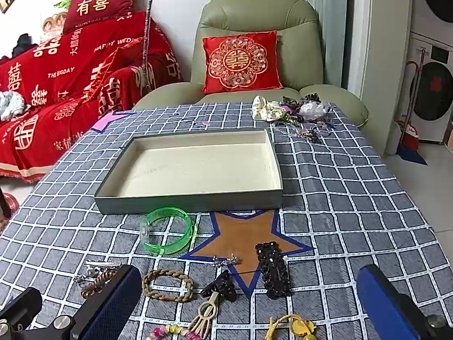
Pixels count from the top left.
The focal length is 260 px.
If something struck the yellow elastic at (301, 328) on its right as seen in the photo, would the yellow elastic at (301, 328) move toward the edge or the middle of the frame?
Answer:
the middle
If a sensor reports each object's distance from the lens in meters, which reading would be higher, the green armchair at (239, 13) or the yellow elastic at (301, 328)?
Answer:
the green armchair
